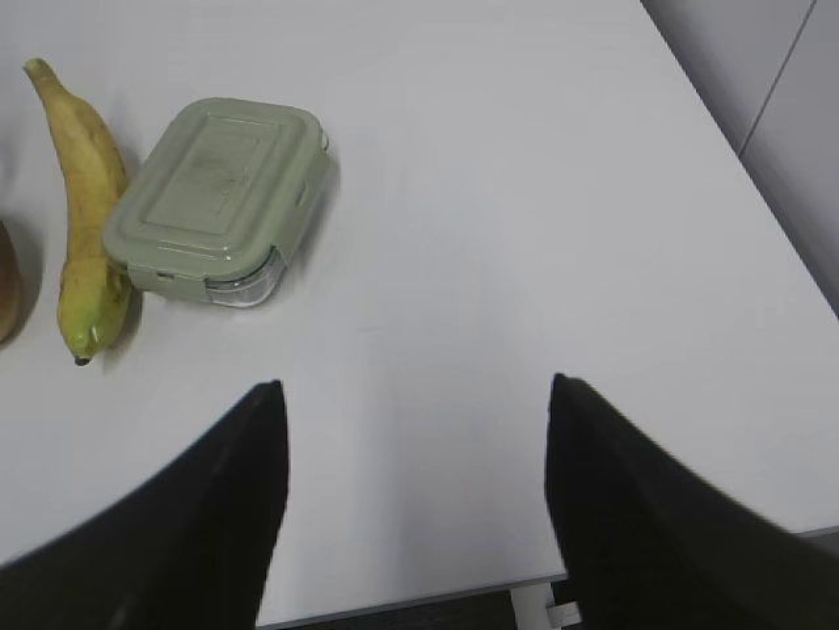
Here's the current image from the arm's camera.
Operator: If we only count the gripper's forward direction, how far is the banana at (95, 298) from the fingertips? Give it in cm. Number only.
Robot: 23.4
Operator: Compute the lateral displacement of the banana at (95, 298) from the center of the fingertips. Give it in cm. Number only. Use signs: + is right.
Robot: -17.5
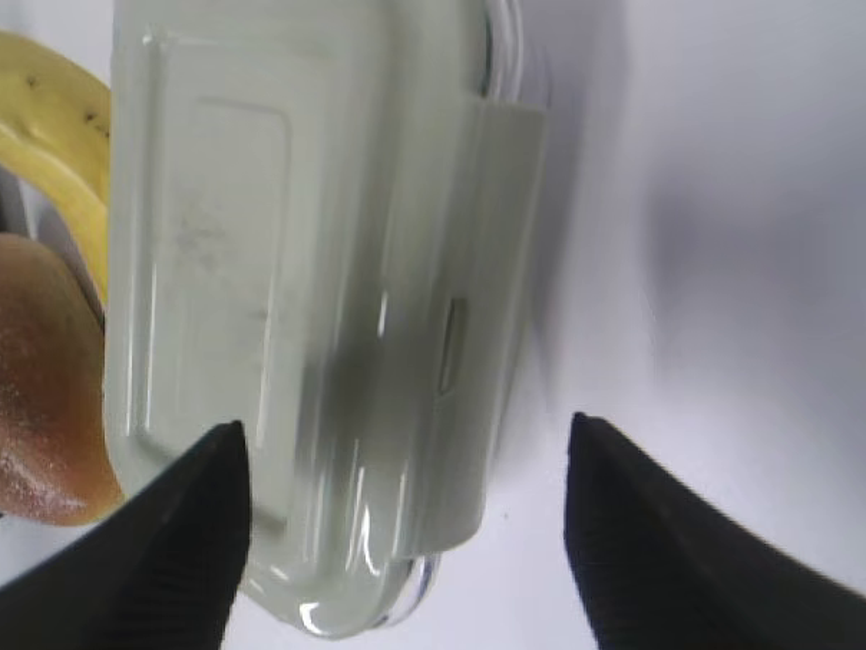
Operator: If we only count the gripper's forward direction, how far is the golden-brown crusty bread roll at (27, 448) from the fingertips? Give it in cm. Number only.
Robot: 10.5
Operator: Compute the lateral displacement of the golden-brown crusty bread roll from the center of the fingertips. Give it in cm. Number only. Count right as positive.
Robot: -12.6
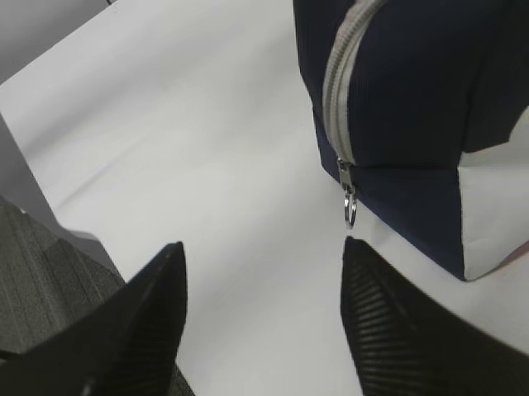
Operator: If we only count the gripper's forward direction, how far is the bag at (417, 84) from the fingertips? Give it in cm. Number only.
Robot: 5.9
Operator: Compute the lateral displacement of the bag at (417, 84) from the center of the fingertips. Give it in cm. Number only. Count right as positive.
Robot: 6.2
